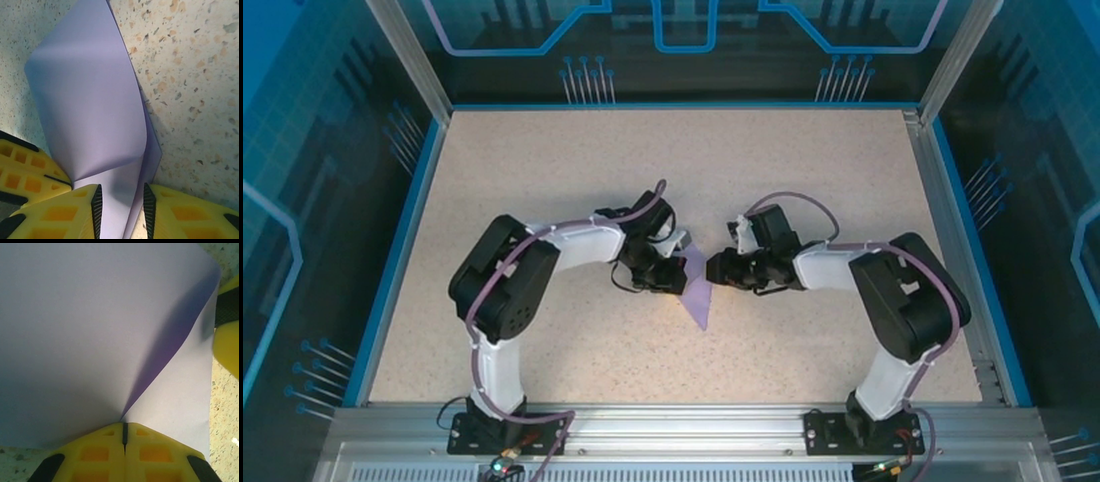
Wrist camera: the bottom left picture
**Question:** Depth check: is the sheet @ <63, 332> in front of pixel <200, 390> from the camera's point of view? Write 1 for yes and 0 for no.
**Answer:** 1

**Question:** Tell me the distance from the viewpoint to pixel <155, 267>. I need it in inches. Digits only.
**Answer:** 3.0

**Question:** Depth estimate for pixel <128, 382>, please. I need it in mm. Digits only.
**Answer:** 87

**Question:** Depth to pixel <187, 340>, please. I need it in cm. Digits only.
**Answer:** 9.7

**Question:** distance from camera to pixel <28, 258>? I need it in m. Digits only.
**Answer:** 0.054

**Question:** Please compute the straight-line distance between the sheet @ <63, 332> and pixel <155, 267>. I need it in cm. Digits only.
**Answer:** 4.4

